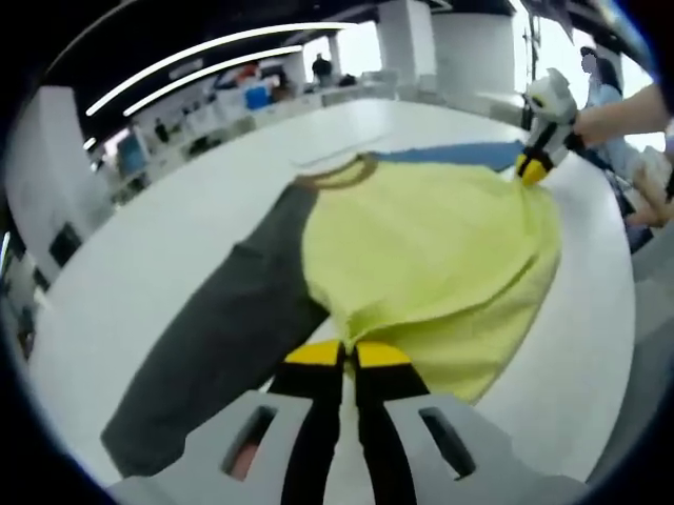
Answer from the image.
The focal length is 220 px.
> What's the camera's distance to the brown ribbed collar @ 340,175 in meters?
0.326 m
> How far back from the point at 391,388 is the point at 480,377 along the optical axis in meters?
0.042 m
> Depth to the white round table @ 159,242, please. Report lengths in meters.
0.281 m
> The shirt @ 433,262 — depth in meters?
0.177 m
